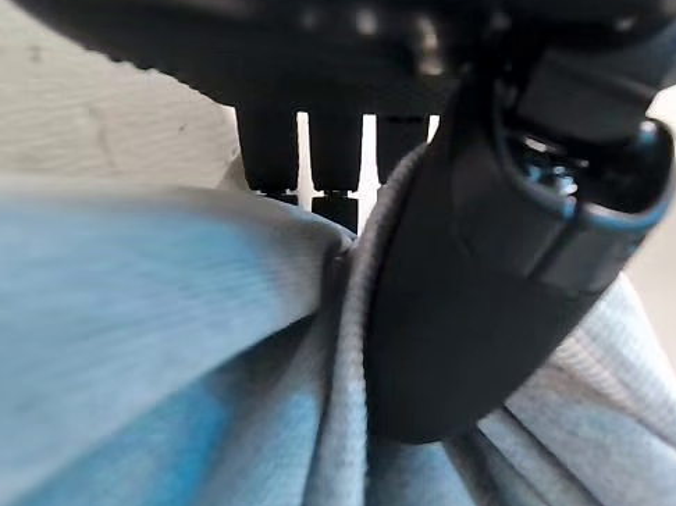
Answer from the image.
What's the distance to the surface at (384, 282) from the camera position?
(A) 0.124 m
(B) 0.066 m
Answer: (B) 0.066 m
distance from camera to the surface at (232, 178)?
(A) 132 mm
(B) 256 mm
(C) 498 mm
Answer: (A) 132 mm
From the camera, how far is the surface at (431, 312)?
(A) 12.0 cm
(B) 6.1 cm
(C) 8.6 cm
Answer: (B) 6.1 cm
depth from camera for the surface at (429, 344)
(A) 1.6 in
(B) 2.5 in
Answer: (B) 2.5 in
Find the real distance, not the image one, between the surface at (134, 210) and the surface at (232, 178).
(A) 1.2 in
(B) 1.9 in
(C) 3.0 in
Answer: (C) 3.0 in
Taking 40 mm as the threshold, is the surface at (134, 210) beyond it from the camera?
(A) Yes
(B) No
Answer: (A) Yes
